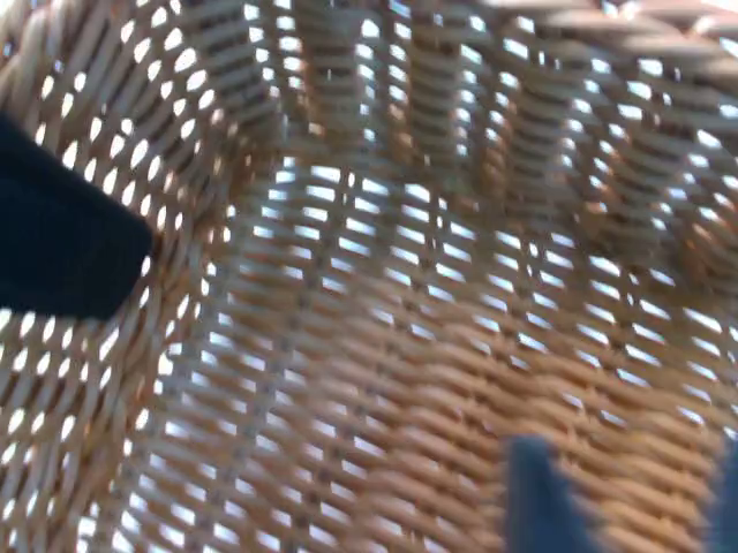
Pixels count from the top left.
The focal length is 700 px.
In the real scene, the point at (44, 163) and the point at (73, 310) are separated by 0.030 m, point to point.
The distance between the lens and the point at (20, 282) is 0.128 m.
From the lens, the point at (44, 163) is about 0.126 m away.
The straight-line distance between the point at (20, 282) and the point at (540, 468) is 0.095 m.
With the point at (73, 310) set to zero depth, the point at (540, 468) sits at -0.037 m.
